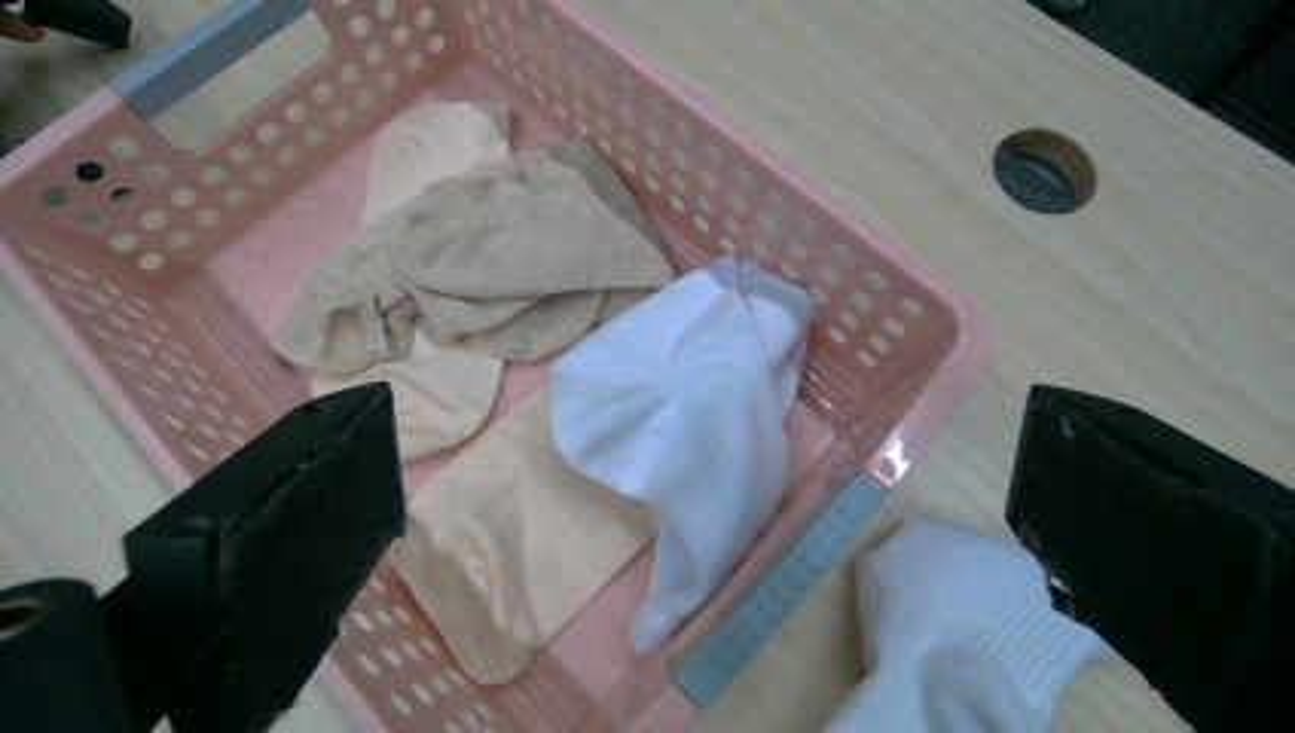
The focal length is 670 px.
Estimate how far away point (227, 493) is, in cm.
6.3
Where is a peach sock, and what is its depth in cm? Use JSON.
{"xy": [523, 536], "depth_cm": 26.1}
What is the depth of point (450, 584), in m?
0.249
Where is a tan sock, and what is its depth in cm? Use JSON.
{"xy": [474, 258], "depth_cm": 28.1}
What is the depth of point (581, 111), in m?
0.295
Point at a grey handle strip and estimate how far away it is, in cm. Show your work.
Pixel: (780, 590)
Endpoints: (685, 696), (872, 482)
Span in the image = √((872 - 685)² + (696 - 482)²) = 284 px
True span ≈ 7.8 cm
Distance from the camera = focal length × true span / span in the image = 670 × 7.8 / 284 = 18.4 cm
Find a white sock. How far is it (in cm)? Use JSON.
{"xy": [688, 413], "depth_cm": 24.3}
